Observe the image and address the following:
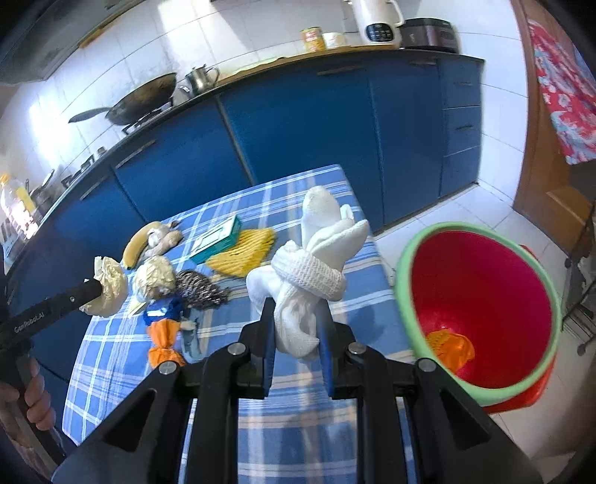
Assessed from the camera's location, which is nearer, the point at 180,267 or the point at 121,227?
the point at 180,267

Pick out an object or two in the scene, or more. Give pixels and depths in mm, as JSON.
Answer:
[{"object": "speckled cloth", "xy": [201, 292], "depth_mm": 254}, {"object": "orange candy wrapper", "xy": [164, 343], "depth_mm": 207}, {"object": "banana", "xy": [138, 244], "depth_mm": 432}, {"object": "teal box", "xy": [218, 238], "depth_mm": 313}, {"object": "knotted white cloth", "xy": [313, 268], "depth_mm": 107}]

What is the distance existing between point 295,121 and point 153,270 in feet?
1.885

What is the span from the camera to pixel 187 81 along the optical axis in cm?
72.3

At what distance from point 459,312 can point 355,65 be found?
2.408 feet

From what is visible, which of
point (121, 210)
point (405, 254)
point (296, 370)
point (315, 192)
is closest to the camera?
point (315, 192)

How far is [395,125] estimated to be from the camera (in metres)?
0.704

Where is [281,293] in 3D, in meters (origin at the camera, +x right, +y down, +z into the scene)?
(-0.007, 0.023, 0.111)

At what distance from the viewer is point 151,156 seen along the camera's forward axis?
529 mm

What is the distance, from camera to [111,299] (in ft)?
0.578

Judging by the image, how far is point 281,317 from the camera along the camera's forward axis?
0.342 feet

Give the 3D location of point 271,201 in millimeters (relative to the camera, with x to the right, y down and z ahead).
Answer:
(-45, -82, 408)

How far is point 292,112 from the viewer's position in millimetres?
590

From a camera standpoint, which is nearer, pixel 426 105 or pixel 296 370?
pixel 296 370

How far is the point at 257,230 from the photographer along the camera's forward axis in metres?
0.320

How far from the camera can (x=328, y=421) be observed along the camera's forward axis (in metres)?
0.142

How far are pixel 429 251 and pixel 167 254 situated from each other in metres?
0.445

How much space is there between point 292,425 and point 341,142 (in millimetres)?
752
